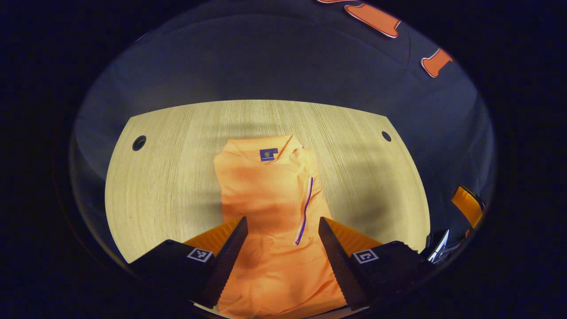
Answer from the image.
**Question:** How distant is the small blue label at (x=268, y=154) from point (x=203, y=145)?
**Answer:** Around 15.7 centimeters.

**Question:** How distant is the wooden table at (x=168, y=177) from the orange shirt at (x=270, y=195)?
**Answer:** Around 23.5 centimeters.

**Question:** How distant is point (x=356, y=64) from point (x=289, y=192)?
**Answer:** Around 40.8 centimeters.

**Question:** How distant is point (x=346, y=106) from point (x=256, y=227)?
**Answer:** Around 53.1 centimeters.

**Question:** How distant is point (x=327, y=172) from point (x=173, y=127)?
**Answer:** Around 43.1 centimeters.

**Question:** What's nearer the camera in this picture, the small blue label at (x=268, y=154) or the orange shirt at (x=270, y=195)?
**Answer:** The orange shirt.

